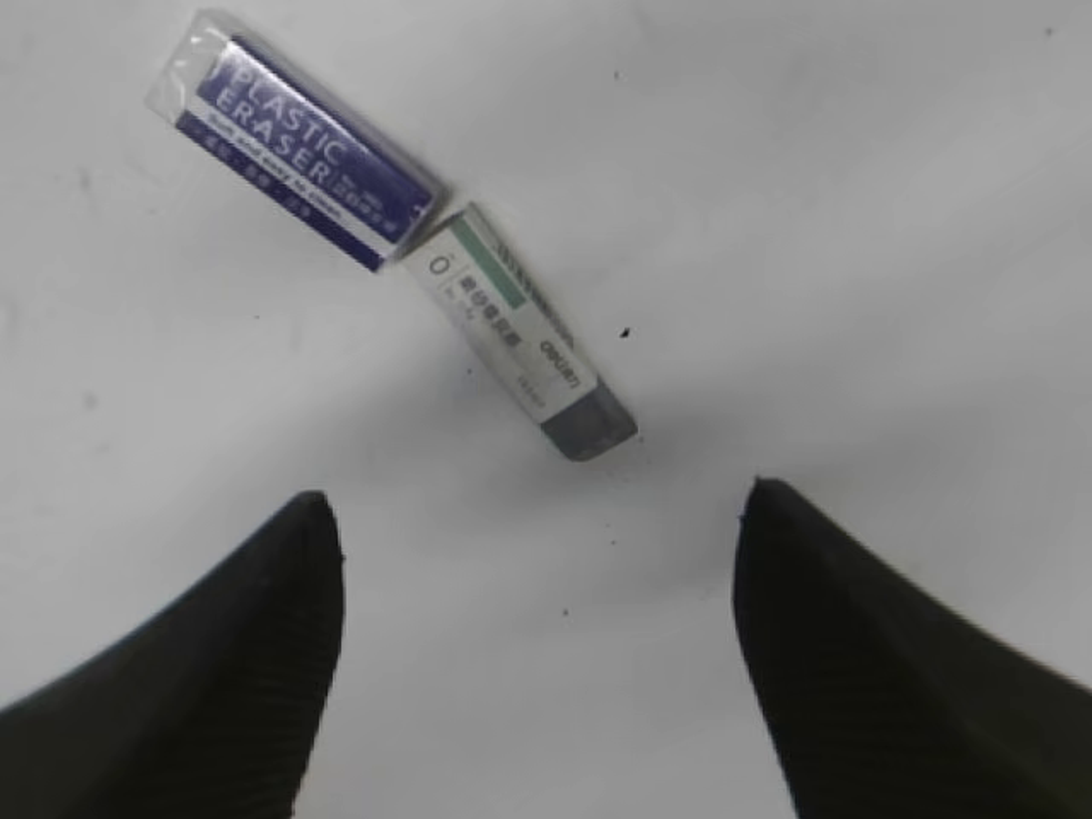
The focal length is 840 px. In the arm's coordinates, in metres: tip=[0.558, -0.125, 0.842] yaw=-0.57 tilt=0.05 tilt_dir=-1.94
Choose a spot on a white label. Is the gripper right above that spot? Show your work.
White label: at (456, 265)
Where the gripper would land: (532, 350)
Offset right in the picture ~ -0.016 m
Offset up in the picture ~ 0.019 m
Picture right, in the arm's axes = (cos(yaw), sin(yaw)) = (cos(-0.57), sin(-0.57)) = (0.842, -0.540)
Picture up, in the arm's axes = (-sin(yaw), cos(yaw)) = (0.540, 0.842)
Move = offset right * picture right + offset up * picture up = -0.016 * (0.842, -0.540) + 0.019 * (0.540, 0.842) = (-0.003, 0.025) m
Target = tip + move = (0.558, -0.125) + (-0.003, 0.025) = (0.555, -0.100) m
Distance to move = sqrt((-0.003)**2 + 0.025**2) = 0.025 m
Lined up (within 0.02 m)? 0.025 >= 0.02, so no
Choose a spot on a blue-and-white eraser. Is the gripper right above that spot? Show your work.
Blue-and-white eraser: at (229, 92)
Where the gripper would land: (532, 350)
Offset right in the picture ~ -0.053 m
Offset up in the picture ~ 0.054 m
Picture right, in the arm's axes = (cos(yaw), sin(yaw)) = (cos(-0.57), sin(-0.57)) = (0.842, -0.540)
Picture up, in the arm's axes = (-sin(yaw), cos(yaw)) = (0.540, 0.842)
Move = offset right * picture right + offset up * picture up = -0.053 * (0.842, -0.540) + 0.054 * (0.540, 0.842) = (-0.015, 0.074) m
Target = tip + move = (0.558, -0.125) + (-0.015, 0.074) = (0.543, -0.051) m
Distance to move = sqrt((-0.015)**2 + 0.074**2) = 0.076 m
Lined up (within 0.02 m)? 0.076 >= 0.02, so no
